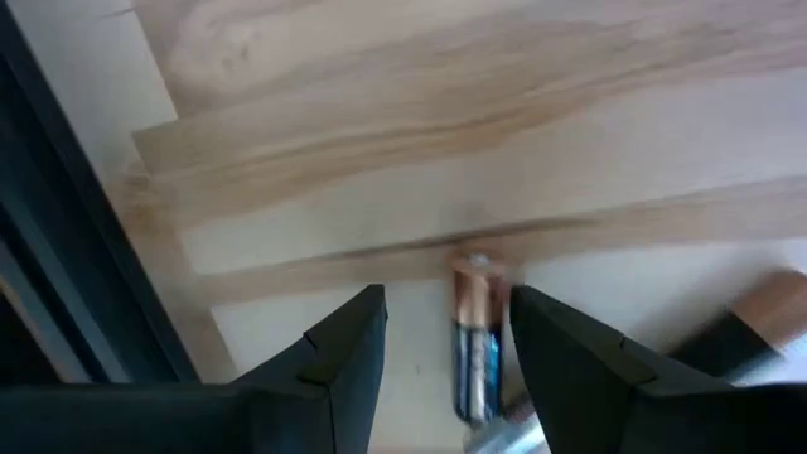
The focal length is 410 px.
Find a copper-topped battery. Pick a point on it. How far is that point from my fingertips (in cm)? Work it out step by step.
Where the fingertips would meet: at (444, 303), depth ~ 11.0 cm
Copper-topped battery: at (481, 270), depth ~ 10.8 cm
Forward = object depth - fingertip depth = 10.8 - 11.0 = -0.2 cm
Right of the fingertips ~ 0.9 cm
Down from the fingertips ~ -0.9 cm
Total distance = sqrt(forward**2 + right**2 + down**2) = sqrt((-0.2)**2 + 0.9**2 + (-0.9)**2) = 1.3 cm
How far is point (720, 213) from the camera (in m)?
0.096
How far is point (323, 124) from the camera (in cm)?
10.5
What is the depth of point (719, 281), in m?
0.103
